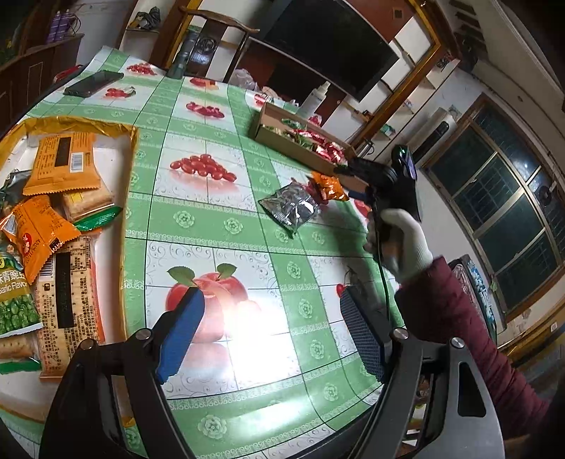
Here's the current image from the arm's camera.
distance from the surface at <192, 318> to the surface at <130, 121>:
32.7 centimeters.
camera range gap the surface at <423, 121> over the surface at <279, 115>:
152.4 centimeters.
range to the surface at <421, 76>:
151.6 centimeters.
